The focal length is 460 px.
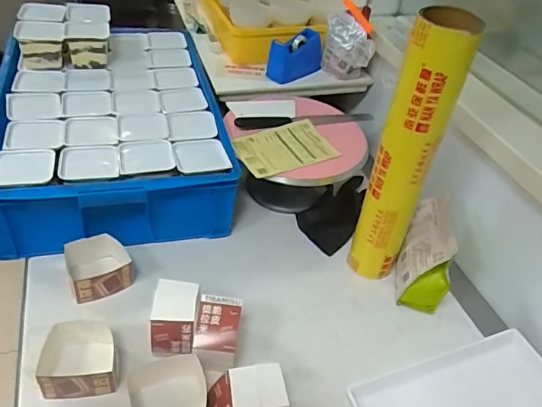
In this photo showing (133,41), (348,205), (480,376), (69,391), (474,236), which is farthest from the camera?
(133,41)

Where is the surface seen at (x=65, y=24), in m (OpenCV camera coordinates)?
(-0.440, -0.384, 0.993)

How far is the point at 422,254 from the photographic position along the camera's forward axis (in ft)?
2.564

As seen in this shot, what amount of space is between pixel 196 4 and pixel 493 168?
3.022 feet

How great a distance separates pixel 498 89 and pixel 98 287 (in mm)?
750

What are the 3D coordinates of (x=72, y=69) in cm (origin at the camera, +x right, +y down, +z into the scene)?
(-41.6, -28.0, 97.1)

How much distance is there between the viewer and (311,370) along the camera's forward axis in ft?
2.263

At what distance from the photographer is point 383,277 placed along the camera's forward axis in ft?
2.769

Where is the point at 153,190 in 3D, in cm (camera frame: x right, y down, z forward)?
(-18.6, -2.0, 73.2)

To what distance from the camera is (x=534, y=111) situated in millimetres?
820

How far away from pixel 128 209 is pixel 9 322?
1472mm

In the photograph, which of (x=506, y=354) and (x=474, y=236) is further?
(x=474, y=236)

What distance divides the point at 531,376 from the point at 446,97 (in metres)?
0.451

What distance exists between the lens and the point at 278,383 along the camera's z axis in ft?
1.933

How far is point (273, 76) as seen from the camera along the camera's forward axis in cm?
105.8

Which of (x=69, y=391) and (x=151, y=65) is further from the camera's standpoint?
(x=151, y=65)

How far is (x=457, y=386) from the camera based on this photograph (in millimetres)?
683

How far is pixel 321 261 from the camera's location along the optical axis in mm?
863

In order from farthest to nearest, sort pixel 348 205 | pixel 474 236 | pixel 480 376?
1. pixel 348 205
2. pixel 474 236
3. pixel 480 376

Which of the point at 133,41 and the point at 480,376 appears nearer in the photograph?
the point at 480,376

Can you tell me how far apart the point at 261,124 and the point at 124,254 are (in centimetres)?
35.6

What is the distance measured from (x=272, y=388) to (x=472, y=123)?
0.517 m

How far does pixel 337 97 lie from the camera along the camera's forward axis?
114.6 centimetres
